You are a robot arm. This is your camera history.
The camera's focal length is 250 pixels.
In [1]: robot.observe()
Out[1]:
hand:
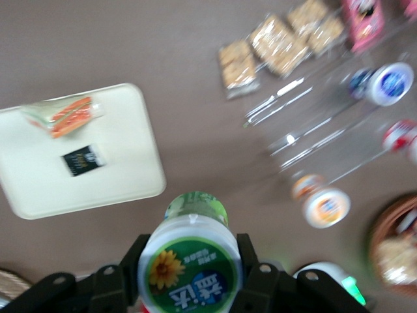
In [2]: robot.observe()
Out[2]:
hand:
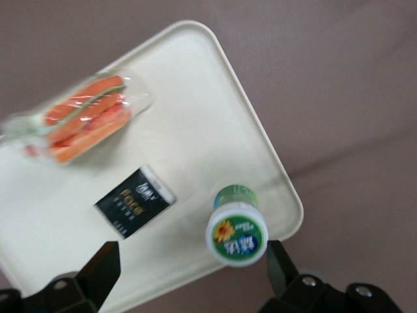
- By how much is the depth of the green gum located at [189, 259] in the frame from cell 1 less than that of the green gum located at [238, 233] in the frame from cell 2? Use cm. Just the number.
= 8.9
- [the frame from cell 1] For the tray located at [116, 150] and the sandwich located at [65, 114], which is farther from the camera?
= tray
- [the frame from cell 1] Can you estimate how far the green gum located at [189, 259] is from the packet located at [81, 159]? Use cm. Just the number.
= 54.1
